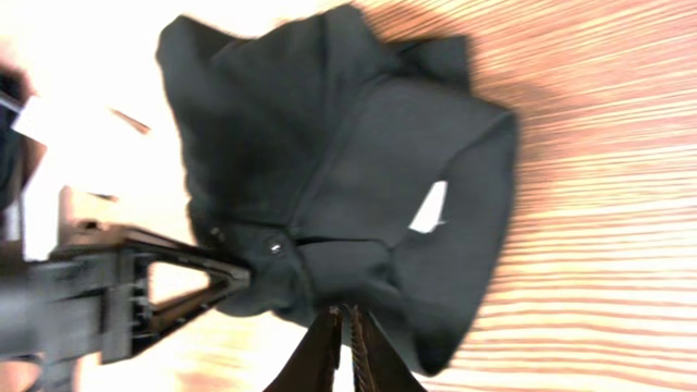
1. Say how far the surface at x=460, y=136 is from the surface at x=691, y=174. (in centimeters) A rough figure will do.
11
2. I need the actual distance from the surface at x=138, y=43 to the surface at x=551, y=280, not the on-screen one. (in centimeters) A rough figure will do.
38
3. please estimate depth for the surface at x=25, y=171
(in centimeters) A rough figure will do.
46
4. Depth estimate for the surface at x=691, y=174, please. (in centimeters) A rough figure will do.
17
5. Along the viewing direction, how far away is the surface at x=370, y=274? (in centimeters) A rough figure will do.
22
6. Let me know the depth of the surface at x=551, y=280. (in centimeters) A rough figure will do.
21
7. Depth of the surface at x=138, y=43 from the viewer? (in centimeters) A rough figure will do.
32
